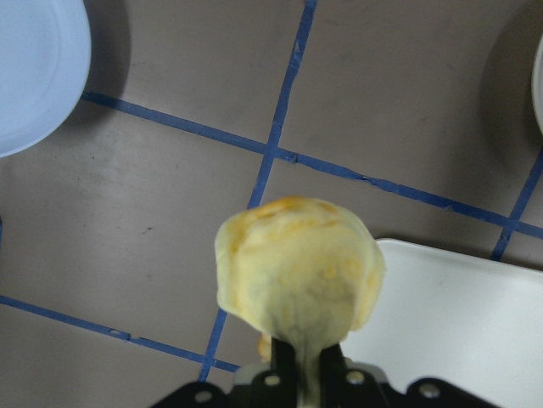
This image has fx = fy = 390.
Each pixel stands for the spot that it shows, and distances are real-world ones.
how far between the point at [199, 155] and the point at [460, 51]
Just about 24.6 centimeters.

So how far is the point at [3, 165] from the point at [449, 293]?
roughly 45.7 centimeters

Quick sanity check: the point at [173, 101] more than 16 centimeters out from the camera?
Yes.

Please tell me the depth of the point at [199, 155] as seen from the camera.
I'd estimate 37.1 centimeters.

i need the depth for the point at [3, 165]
About 38.6 centimeters from the camera.

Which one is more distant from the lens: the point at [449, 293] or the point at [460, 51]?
The point at [449, 293], I'd say.

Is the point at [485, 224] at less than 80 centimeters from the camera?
Yes.

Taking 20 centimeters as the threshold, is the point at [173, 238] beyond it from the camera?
Yes.

